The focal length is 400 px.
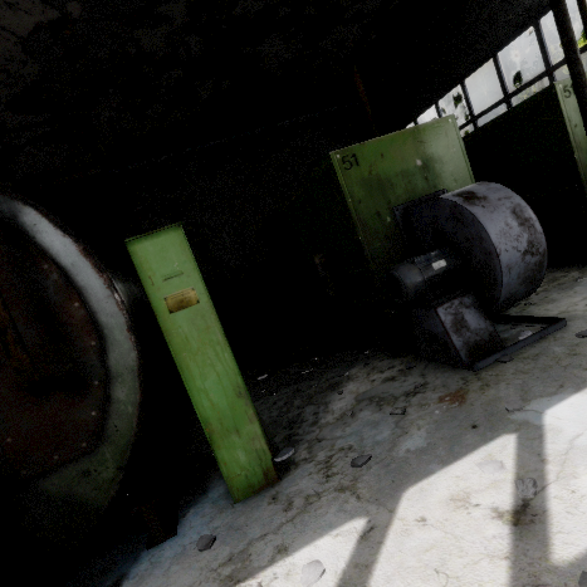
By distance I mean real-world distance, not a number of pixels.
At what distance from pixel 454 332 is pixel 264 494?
270cm

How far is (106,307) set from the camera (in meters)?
3.29

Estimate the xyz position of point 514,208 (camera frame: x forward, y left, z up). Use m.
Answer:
(4.39, -2.44, 0.93)

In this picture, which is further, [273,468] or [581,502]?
[273,468]

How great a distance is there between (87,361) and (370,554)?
8.16ft

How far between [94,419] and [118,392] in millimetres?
260

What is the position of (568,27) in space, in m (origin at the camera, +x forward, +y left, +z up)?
(3.90, -2.66, 2.57)

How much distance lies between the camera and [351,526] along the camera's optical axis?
270 centimetres

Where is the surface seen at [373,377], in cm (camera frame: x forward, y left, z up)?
(531, -108, -113)

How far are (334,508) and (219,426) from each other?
1190 millimetres

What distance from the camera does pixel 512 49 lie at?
2253cm

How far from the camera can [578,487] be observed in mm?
2296

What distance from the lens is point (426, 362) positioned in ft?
16.9

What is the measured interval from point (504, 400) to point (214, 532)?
2.74 meters

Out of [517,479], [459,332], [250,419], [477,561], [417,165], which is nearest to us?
[477,561]

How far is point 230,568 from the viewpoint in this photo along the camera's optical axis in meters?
2.73

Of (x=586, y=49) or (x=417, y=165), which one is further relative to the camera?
(x=586, y=49)

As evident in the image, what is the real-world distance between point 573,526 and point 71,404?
344 cm

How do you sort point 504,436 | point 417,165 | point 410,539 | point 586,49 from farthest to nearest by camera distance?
point 586,49 → point 417,165 → point 504,436 → point 410,539

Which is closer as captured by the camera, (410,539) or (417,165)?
(410,539)

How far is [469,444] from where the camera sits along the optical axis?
310 cm

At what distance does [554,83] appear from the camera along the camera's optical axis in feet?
20.6

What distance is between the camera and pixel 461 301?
4.69 metres
